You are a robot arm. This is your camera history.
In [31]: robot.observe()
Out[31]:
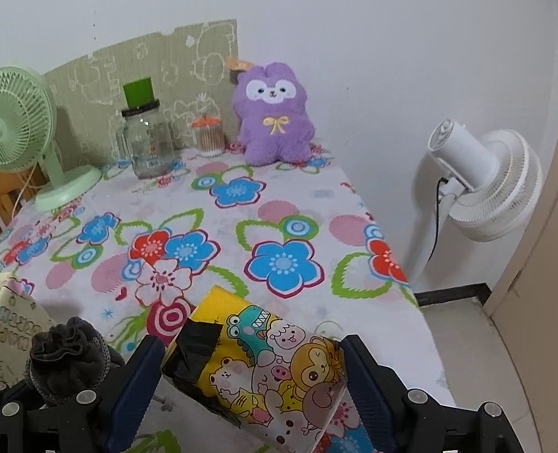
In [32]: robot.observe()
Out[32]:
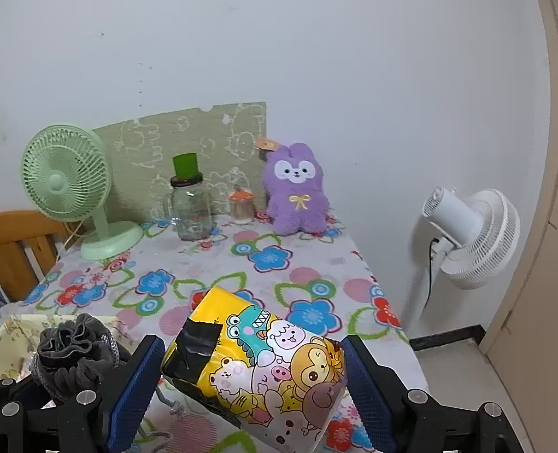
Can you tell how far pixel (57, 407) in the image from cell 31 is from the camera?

0.053 m.

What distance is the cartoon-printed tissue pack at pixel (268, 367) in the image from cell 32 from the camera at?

0.099 m.

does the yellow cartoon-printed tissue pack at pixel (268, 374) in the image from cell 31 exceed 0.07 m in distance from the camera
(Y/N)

Y.

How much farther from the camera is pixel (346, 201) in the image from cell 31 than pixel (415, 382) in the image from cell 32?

0.120 m.

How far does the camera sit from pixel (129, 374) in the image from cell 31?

0.075 m.

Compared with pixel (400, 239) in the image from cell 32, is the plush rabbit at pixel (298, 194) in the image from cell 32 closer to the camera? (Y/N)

Y.

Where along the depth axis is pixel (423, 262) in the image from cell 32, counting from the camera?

0.881 m.

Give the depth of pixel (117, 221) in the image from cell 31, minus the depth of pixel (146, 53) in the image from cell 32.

-0.164 m.

